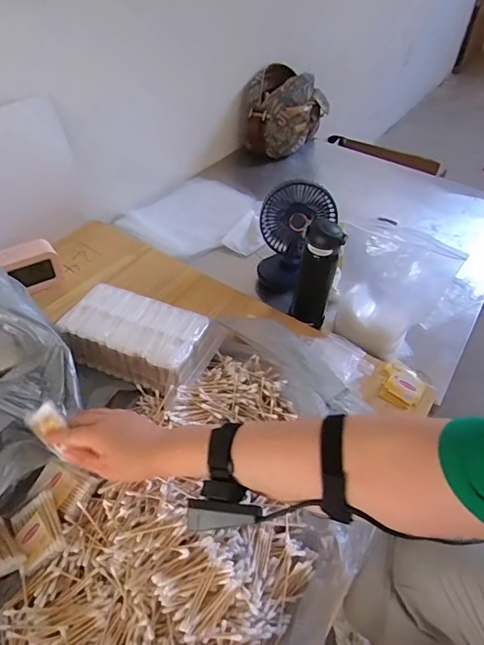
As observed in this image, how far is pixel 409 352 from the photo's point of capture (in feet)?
2.75

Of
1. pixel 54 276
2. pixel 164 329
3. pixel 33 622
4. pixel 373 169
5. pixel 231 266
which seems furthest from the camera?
pixel 373 169

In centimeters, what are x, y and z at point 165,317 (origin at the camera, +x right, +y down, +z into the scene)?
(-11.8, -0.8, 67.9)

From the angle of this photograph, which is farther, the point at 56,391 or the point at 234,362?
the point at 234,362

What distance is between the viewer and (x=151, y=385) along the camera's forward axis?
0.66 metres

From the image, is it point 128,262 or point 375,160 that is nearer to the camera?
point 128,262

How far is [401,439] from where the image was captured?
0.37 m

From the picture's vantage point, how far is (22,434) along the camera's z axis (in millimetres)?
560

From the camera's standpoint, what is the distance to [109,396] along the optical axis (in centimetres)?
64.2

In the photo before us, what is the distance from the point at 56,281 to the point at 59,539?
48.8 cm

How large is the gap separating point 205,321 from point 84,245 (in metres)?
0.39

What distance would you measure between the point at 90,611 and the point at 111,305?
407 mm

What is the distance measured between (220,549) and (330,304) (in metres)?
0.56

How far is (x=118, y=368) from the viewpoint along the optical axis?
67.2cm

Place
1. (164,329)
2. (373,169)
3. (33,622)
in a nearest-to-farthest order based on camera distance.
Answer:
(33,622)
(164,329)
(373,169)

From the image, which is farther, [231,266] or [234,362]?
[231,266]

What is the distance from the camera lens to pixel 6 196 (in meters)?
0.95

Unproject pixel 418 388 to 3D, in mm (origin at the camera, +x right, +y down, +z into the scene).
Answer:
(279, 104, 697)

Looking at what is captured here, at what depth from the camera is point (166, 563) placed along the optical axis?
470 millimetres

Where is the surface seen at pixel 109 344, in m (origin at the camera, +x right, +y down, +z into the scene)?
(-0.191, 0.031, 0.638)

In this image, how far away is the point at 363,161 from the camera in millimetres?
1392

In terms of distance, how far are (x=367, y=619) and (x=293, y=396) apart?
42.7 centimetres

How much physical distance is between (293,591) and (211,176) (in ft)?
3.66
